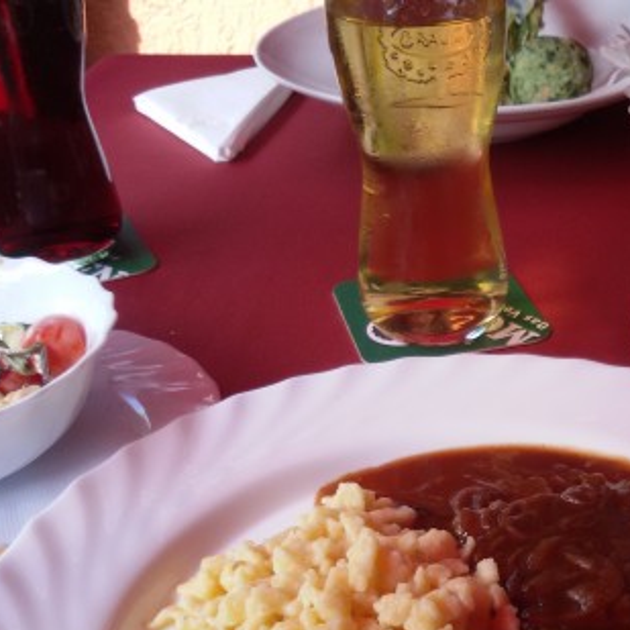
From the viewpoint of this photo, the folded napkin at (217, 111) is 42.8 inches away.
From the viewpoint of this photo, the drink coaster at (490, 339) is 33.6 inches away.
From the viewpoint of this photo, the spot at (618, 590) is 26.1 inches away.
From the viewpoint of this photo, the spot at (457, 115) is 32.0 inches away.
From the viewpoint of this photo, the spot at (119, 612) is 26.8 inches away.
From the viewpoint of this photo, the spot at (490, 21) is 31.2 inches away.
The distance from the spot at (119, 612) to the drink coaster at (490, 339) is 10.3 inches.
